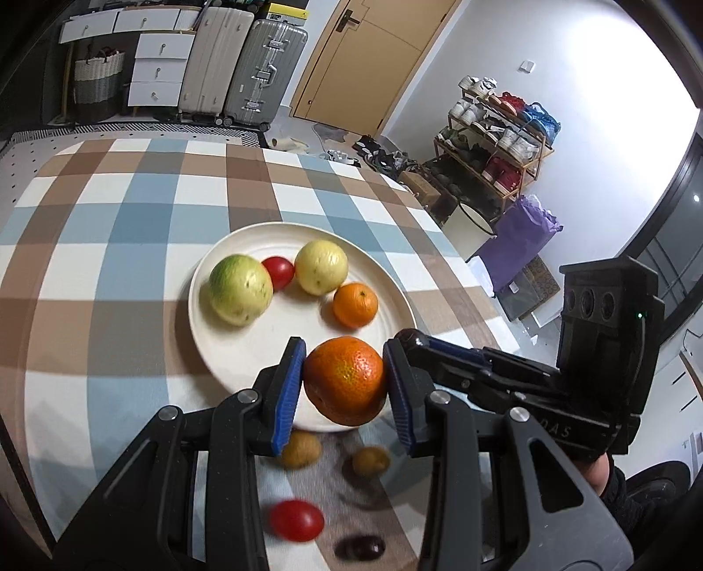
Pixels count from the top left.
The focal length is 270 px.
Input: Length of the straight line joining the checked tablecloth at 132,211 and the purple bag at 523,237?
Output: It comes to 147.3 cm.
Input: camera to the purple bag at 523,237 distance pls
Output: The depth is 114.6 cm.
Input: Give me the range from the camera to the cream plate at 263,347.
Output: It's about 19.5 cm away.
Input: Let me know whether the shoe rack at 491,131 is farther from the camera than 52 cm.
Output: Yes
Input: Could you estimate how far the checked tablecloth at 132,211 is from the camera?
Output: 21.6 cm.
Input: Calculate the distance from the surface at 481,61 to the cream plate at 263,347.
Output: Close to 240.7 cm.
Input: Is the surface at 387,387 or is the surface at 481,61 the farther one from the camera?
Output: The surface at 481,61, by depth.
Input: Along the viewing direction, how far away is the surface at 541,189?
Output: Roughly 124.1 cm.
